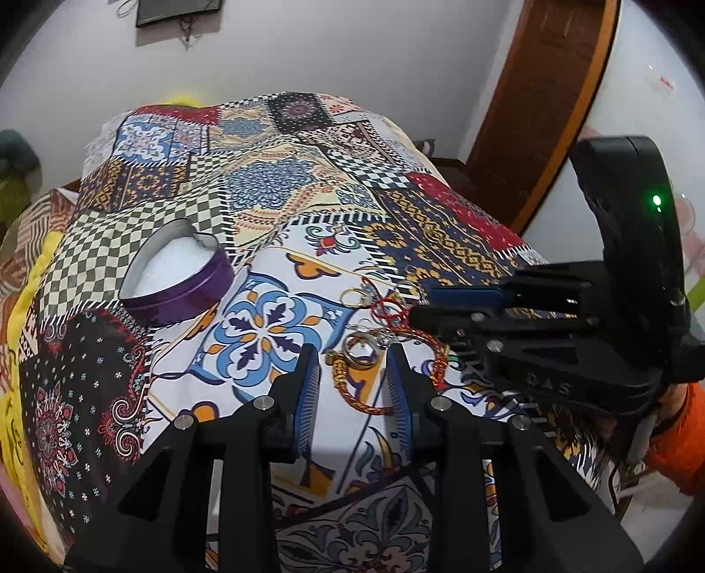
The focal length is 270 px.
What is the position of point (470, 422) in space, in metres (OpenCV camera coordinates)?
(0.034, 0.040, 0.066)

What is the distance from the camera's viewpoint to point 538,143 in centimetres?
126.3

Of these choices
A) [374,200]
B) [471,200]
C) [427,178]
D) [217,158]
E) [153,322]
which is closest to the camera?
[153,322]

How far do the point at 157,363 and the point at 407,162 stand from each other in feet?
1.844

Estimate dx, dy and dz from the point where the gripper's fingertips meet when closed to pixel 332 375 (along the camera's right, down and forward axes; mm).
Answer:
(-11, 13, 5)

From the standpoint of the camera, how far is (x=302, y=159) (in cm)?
34.1

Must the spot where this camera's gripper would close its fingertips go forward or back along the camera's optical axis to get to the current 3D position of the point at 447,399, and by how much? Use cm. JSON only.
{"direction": "back", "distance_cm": 5.4}

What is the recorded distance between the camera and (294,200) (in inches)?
10.95

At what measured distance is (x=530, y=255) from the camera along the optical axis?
0.288 m

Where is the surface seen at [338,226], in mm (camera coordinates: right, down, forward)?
(-14, -52, 242)

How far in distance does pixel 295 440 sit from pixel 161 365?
0.132 m

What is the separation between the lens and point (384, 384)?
0.434 ft

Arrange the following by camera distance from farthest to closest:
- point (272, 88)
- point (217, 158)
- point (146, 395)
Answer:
point (272, 88)
point (217, 158)
point (146, 395)

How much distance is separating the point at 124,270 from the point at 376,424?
0.910 ft

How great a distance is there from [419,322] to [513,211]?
1787 mm

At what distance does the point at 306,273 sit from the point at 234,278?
0.066 m

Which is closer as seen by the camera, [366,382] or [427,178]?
[366,382]

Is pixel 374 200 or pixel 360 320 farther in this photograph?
pixel 374 200

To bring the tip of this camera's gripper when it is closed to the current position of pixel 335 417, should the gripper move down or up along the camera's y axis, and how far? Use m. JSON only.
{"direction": "down", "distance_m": 0.027}

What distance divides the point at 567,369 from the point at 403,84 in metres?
1.777

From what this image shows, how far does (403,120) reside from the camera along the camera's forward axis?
1541mm

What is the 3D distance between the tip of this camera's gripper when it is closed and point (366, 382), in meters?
0.018

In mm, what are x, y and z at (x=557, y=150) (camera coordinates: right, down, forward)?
(863, -566, 800)

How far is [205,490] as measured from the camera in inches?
1.92

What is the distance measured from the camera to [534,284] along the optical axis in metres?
0.144

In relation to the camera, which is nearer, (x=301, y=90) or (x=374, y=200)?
(x=374, y=200)

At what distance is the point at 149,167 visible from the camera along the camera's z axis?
1.126ft
